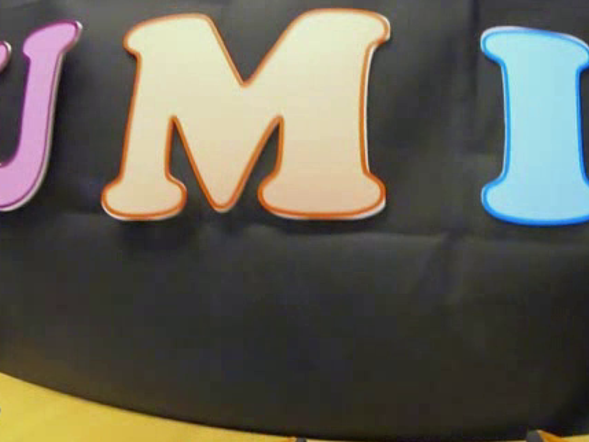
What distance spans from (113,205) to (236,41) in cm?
27.7

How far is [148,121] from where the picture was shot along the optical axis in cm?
52.4

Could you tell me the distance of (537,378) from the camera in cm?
48.1

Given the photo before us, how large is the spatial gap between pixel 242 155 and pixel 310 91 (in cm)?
11.9

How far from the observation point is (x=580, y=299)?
0.47 metres

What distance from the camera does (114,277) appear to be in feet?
1.77

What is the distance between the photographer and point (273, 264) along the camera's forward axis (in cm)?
50.9

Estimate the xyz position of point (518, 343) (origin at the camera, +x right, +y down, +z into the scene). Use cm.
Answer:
(27.5, 17.7, 47.9)

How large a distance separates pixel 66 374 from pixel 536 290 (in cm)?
69.3

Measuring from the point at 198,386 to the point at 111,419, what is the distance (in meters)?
0.16

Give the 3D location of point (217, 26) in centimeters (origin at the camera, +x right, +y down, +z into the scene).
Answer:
(-12.1, -29.2, 53.7)

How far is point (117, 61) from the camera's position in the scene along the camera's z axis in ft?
1.75

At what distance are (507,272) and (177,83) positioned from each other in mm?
490

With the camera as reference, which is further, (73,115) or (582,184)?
(73,115)

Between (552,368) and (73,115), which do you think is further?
(73,115)

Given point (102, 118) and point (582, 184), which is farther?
point (102, 118)

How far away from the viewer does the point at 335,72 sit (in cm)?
51.2

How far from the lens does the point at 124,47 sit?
53.4 cm

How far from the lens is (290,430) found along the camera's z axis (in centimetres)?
52.6

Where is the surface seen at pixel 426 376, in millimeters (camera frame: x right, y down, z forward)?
(156, 220, 495)

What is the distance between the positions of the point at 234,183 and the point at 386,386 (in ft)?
1.09
